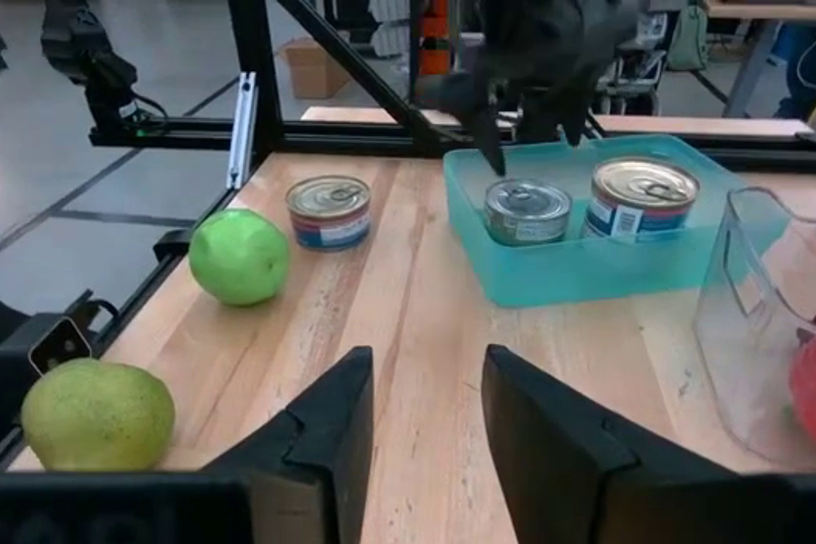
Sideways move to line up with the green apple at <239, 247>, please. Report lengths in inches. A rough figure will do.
That's 5 inches left.
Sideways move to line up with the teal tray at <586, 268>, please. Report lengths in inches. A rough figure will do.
That's 6 inches right.
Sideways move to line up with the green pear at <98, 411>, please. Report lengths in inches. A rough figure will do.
That's 6 inches left.
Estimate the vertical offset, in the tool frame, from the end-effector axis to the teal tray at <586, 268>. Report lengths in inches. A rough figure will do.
It's 3 inches down in the gripper's frame.
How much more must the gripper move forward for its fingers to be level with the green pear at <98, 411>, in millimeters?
About 136 millimeters along the axis.
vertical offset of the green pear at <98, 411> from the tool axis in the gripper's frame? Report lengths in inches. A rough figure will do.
Shift 4 inches down.
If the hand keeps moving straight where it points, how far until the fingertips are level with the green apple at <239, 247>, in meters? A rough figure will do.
That'd be 0.29 meters.
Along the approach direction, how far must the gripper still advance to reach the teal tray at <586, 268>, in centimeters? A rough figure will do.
Looks like 29 centimeters.
